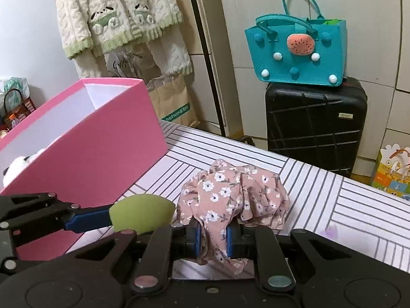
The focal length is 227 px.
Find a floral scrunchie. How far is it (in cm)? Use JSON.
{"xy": [233, 194], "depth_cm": 11.6}
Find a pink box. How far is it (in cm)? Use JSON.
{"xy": [100, 149], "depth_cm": 22.2}
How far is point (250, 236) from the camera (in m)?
0.102
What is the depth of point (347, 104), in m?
0.583
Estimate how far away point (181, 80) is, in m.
1.124
